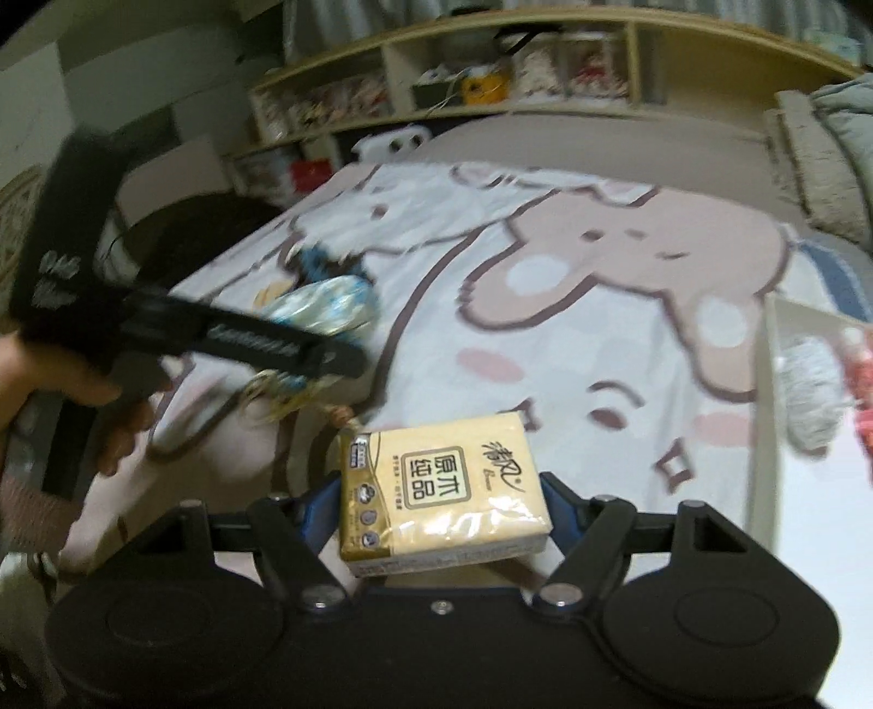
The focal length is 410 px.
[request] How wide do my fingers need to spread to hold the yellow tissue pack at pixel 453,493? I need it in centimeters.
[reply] 6.0
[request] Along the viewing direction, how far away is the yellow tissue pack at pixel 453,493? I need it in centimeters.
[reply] 11.7
